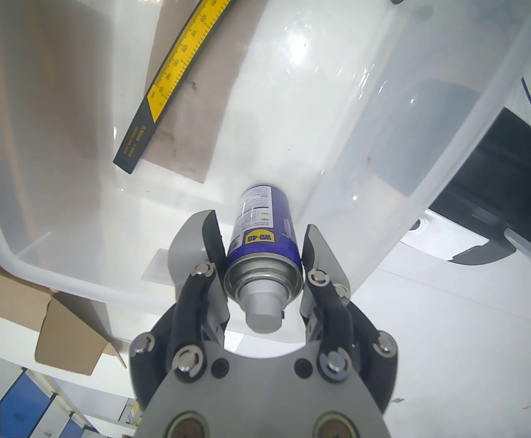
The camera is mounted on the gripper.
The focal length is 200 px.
What gripper opening do I need for the spray can at 262,280? Tell me briefly. Just about 4.1 centimetres.
So how far away from us is the spray can at 262,280 in this picture? Answer in a sentence. It's about 10.0 centimetres away.
